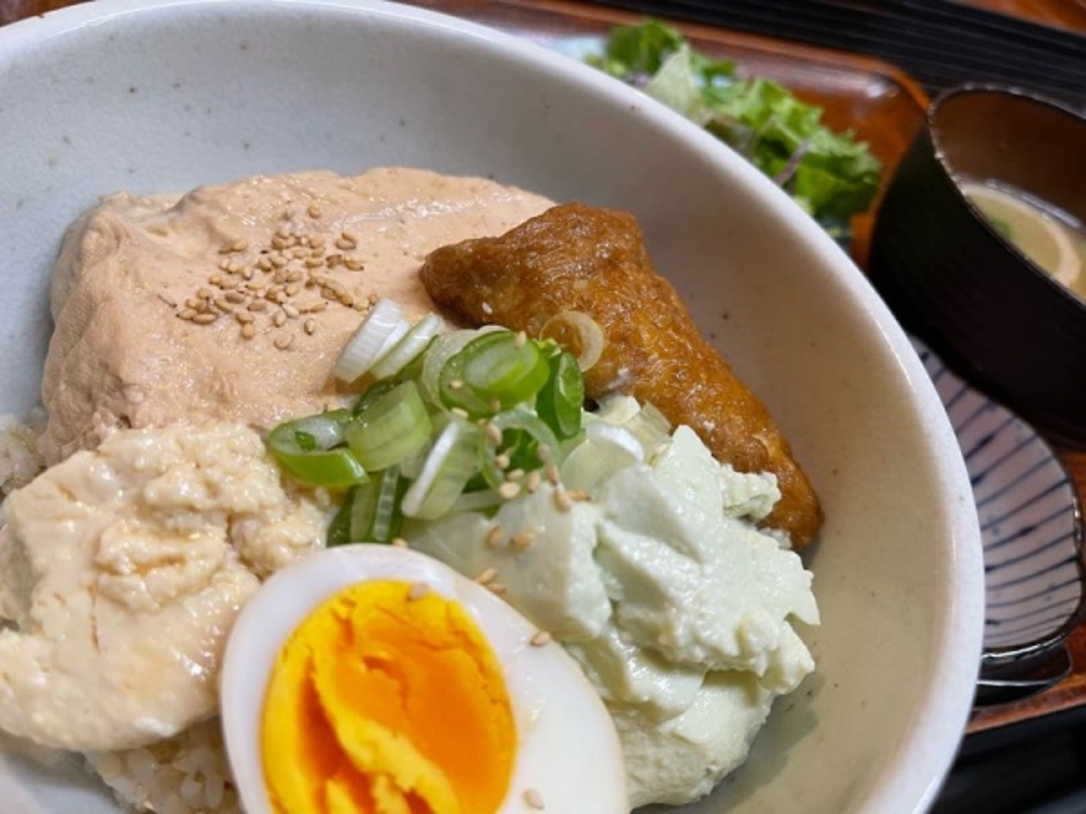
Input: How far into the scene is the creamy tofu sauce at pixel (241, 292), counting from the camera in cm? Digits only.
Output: 23.5
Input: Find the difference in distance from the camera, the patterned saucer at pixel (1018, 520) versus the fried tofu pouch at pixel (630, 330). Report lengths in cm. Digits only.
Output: 6.6
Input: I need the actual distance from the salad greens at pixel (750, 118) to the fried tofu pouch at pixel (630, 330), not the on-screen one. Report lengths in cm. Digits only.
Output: 14.0
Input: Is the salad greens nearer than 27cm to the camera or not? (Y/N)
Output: N.
